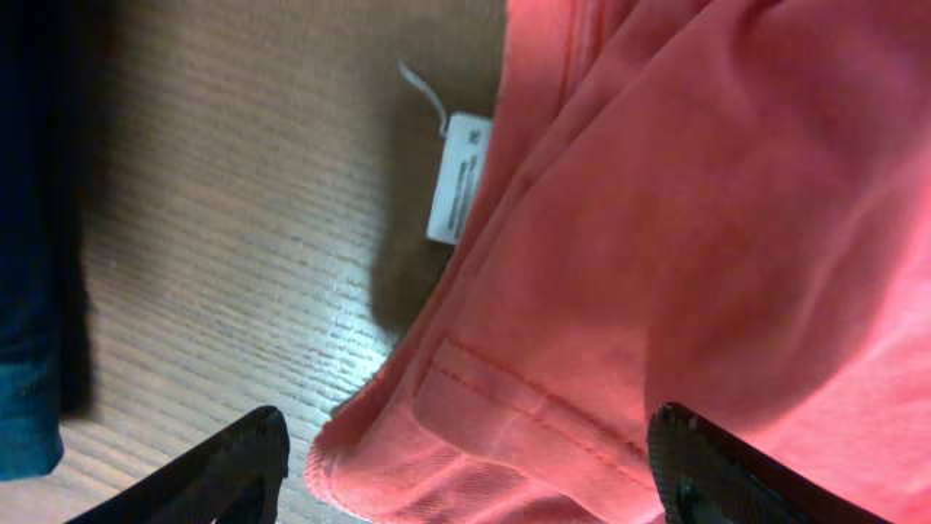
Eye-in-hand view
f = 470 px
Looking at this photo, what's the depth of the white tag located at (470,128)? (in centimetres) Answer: 11.7
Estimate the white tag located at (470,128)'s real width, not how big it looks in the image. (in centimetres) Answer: 1.0
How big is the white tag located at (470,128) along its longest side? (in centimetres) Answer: 3.2
